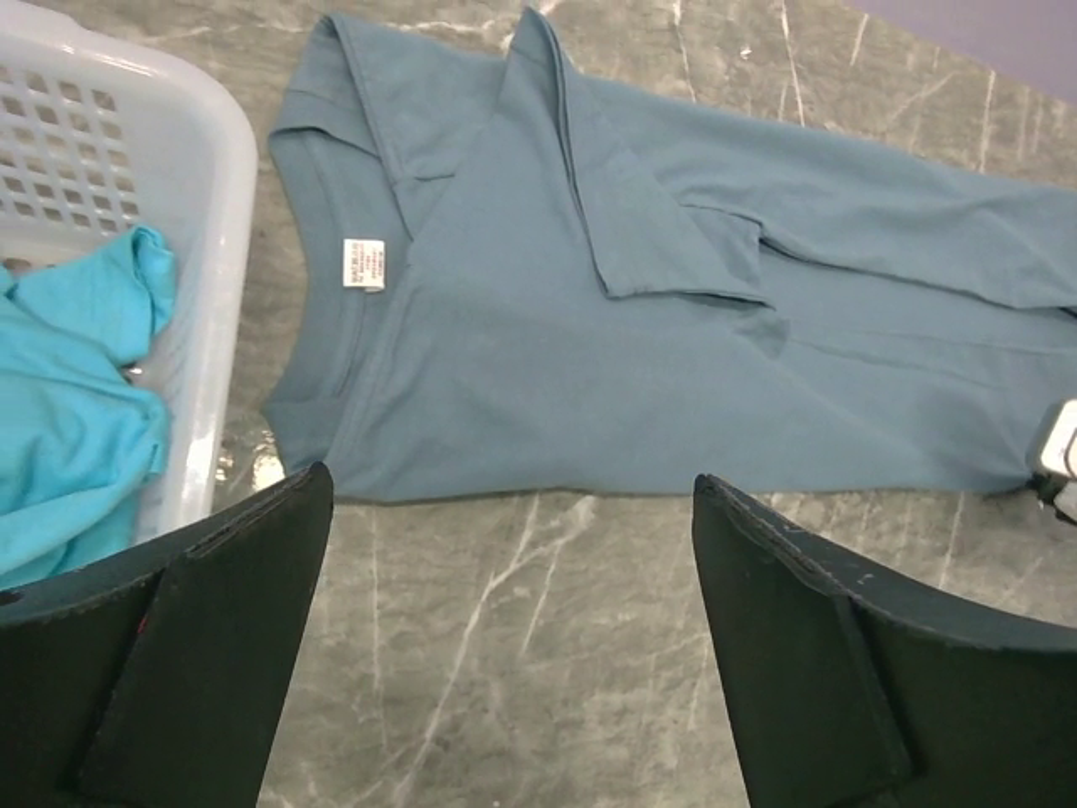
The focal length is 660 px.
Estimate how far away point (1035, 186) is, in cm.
57.6
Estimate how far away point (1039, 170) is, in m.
0.586
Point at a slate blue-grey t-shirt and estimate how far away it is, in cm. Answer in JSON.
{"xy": [645, 293], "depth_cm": 40.5}
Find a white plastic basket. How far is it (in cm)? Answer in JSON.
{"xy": [122, 135], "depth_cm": 24.2}
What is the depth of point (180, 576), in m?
0.087
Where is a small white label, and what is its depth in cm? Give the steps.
Pixel: (364, 256)
Endpoints: (364, 239), (364, 288)
Size in pixels = 288 - 239 = 49 px
True size ≈ 2.7 cm
Distance = focal length · true size / size in pixels = 660 · 2.7 / 49 = 36.4 cm
